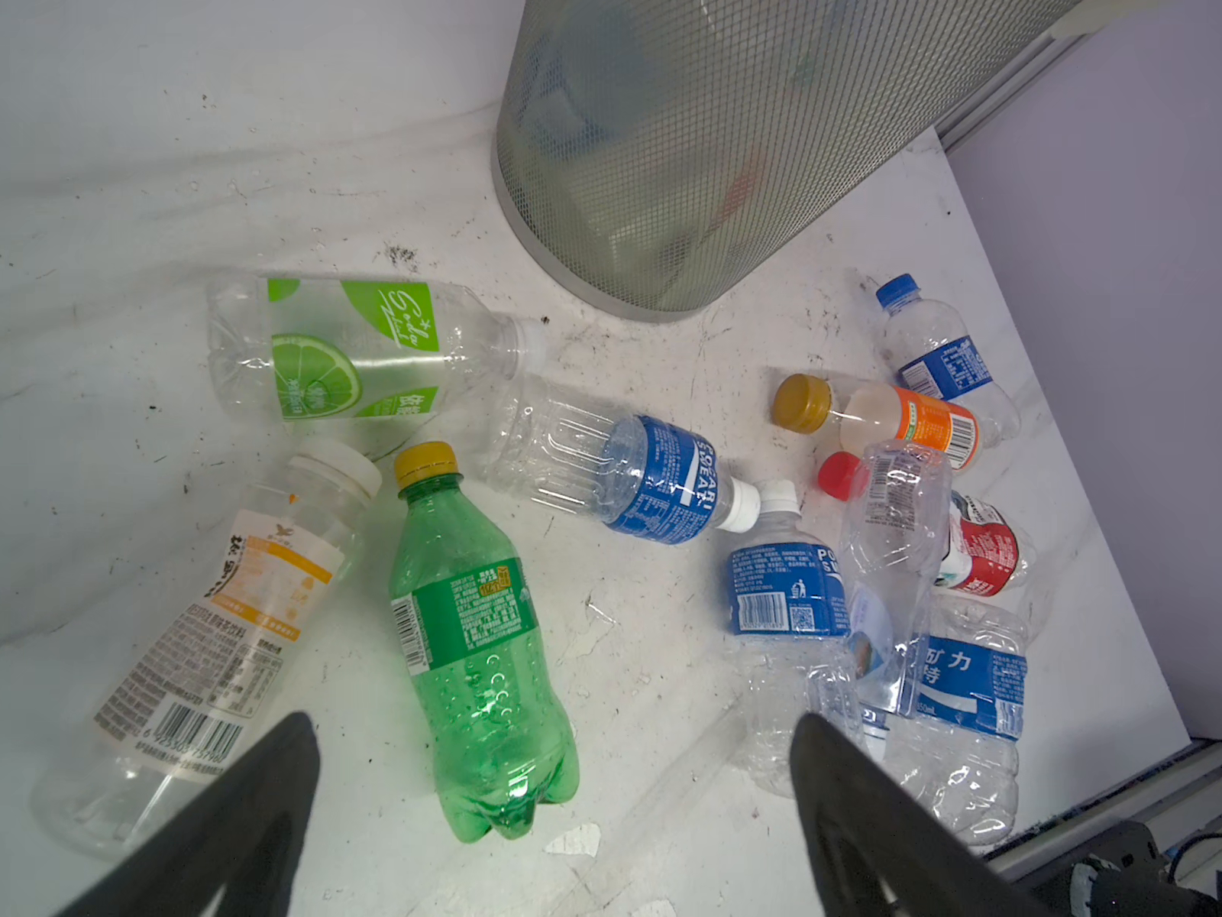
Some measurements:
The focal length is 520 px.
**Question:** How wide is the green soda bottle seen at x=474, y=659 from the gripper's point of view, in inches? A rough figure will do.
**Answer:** 2 in

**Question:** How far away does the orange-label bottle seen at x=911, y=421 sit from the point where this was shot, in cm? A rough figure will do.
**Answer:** 37 cm

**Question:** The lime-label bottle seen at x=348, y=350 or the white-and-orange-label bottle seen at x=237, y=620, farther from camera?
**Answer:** the lime-label bottle

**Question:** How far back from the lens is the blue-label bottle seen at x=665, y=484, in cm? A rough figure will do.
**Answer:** 27 cm

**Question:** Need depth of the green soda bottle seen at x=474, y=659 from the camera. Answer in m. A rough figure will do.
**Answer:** 0.21 m

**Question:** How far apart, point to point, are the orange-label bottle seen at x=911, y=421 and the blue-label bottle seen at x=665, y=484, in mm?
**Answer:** 227 mm

